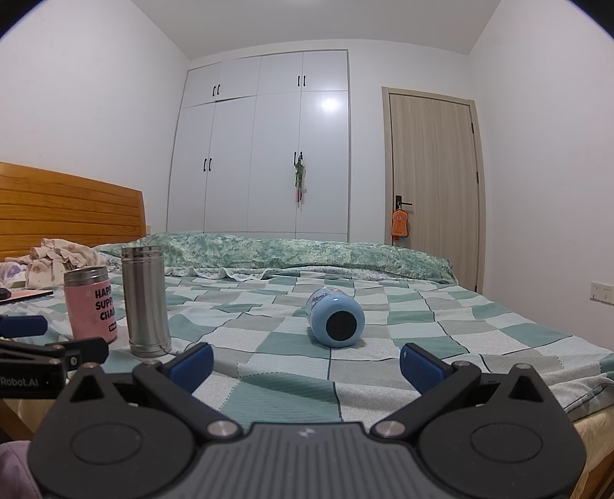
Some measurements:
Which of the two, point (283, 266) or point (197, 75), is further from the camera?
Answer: point (197, 75)
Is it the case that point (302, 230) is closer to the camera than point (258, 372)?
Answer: no
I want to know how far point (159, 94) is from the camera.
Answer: 2.02 meters
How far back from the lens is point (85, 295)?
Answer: 0.31 meters
